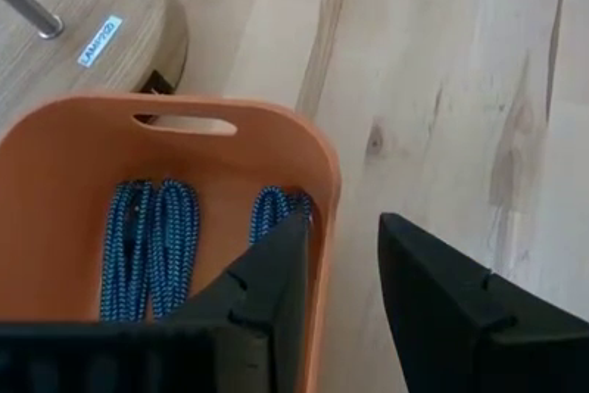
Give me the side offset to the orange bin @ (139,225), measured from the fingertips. 9.1 cm to the left to line up with the orange bin @ (139,225).
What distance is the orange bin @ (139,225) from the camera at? 24.3 cm or so.
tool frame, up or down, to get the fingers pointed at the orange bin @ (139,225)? To aim directly at the orange bin @ (139,225), the end effector must shift, in its own frame, down.
